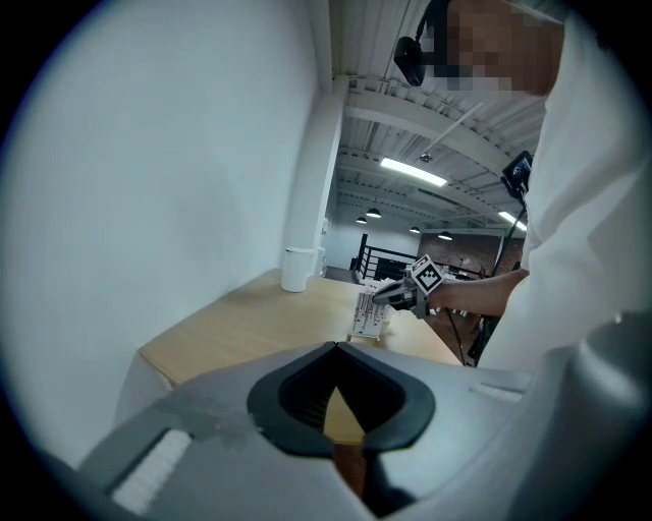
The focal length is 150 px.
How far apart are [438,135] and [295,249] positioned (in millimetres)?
2191

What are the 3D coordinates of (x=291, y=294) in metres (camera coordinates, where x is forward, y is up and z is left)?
(0.784, -0.174, 0.190)

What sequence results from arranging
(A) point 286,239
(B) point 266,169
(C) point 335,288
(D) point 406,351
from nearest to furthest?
(D) point 406,351 < (B) point 266,169 < (C) point 335,288 < (A) point 286,239

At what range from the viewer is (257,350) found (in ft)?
1.236

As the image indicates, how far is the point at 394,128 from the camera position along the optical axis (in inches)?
71.68

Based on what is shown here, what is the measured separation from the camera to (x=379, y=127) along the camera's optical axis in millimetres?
1895

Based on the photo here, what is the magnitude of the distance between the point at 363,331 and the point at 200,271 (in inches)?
23.39

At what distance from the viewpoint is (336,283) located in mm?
1123

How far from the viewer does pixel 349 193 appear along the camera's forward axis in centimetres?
399.7

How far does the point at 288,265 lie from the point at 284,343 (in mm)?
437

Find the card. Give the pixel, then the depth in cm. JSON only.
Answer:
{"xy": [369, 316], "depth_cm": 44.6}

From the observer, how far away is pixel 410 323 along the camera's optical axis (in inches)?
27.99

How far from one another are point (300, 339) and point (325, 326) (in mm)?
134

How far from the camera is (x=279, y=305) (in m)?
0.645

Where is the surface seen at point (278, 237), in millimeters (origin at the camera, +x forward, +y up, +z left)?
(1143, 185, 381)

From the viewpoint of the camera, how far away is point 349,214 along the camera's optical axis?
408.7 cm

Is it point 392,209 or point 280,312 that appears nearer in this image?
point 280,312
